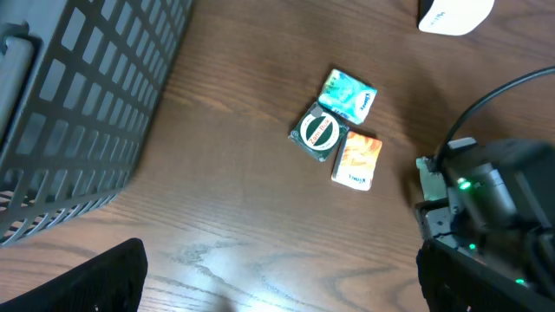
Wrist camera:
The width across the pale mint soft plastic packet at 348,96 works out to 3 in.
As the crow flies, the green packet at 318,133 to the pale mint soft plastic packet at 348,96 is 3 in.
